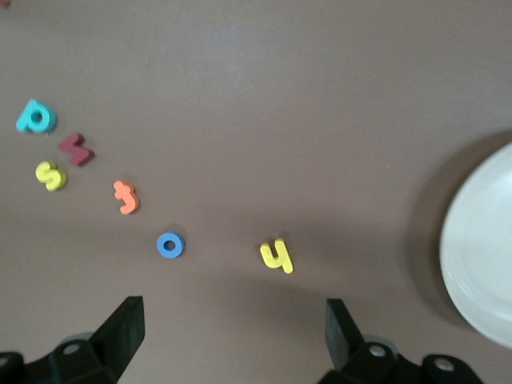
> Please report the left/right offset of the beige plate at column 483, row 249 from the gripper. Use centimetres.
21.8 cm to the right.
